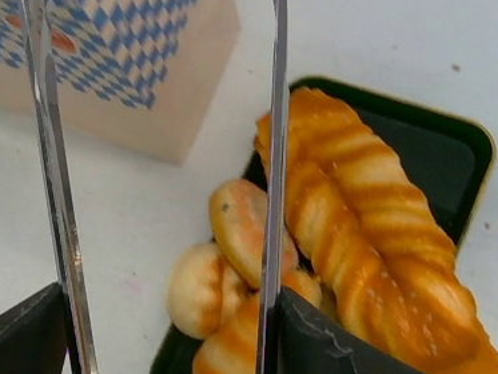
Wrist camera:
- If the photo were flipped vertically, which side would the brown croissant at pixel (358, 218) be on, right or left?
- Right.
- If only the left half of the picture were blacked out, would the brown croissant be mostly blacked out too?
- No.
